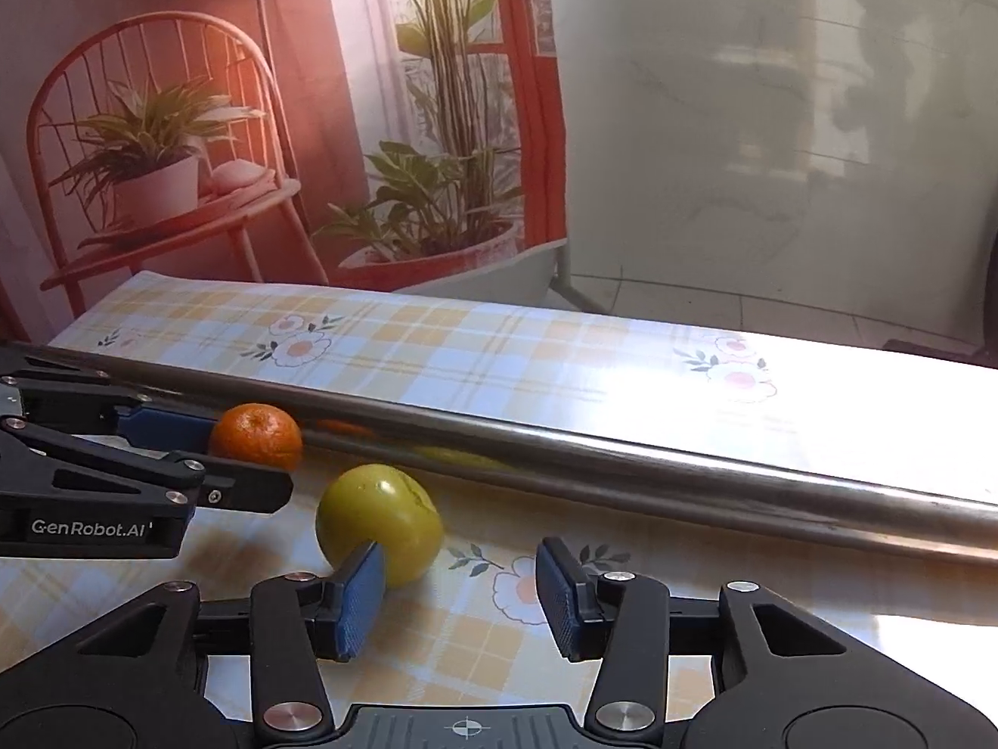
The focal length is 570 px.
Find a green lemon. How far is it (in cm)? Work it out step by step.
Pixel: (370, 502)
Opposite edges: (320, 500), (440, 546)
Span in the image = sqrt((440 - 320)^2 + (546 - 500)^2) = 129 px
Actual span ≈ 4.6 cm
Distance from the camera = focal length * actual span / span in the image = 570 * 4.6 / 129 = 20.3 cm
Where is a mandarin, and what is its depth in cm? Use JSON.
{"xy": [252, 433], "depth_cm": 21.1}
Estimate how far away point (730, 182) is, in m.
1.050
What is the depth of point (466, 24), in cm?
77.0
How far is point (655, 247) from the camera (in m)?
1.224
